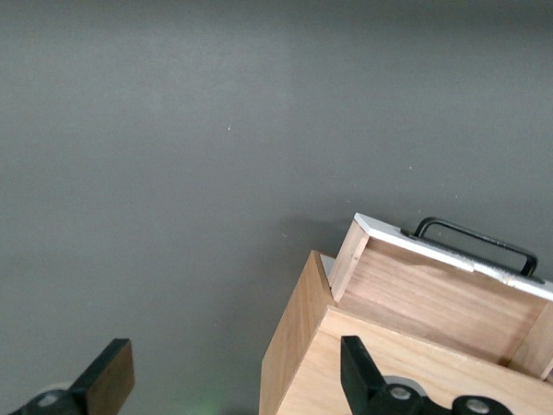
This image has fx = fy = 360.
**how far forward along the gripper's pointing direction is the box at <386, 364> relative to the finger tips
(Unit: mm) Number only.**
276

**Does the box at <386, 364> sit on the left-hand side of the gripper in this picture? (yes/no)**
No

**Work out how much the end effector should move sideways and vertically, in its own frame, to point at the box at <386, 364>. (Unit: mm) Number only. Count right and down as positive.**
170, 140

